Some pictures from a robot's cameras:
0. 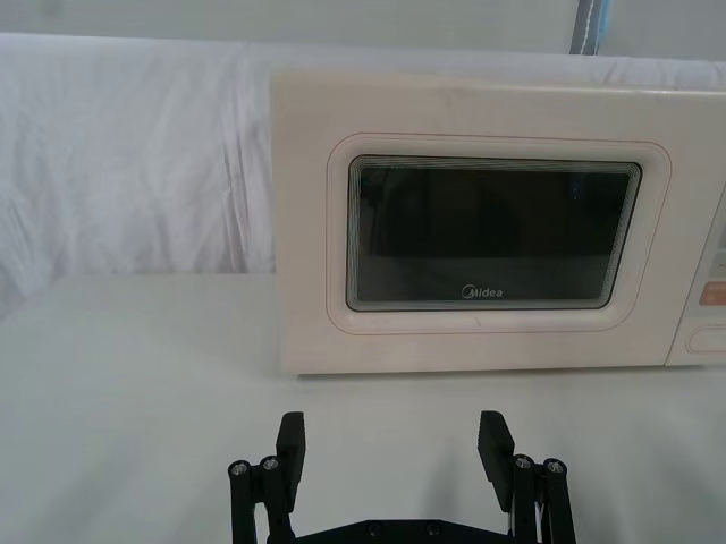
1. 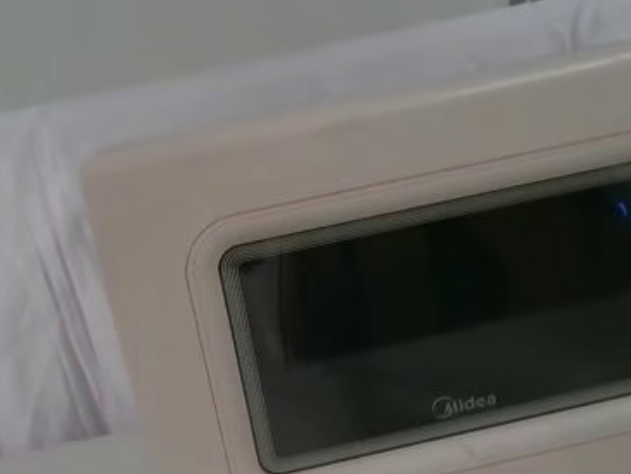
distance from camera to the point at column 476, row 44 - 27.5 inches
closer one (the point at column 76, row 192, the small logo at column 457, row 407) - the small logo at column 457, row 407
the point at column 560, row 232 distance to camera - 14.3 inches
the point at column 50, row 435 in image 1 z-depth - 25.6 inches
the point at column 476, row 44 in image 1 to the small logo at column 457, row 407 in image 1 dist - 17.1 inches
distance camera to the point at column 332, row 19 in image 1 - 36.2 inches
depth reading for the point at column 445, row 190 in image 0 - 13.3 inches
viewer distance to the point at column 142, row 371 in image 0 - 16.4 inches
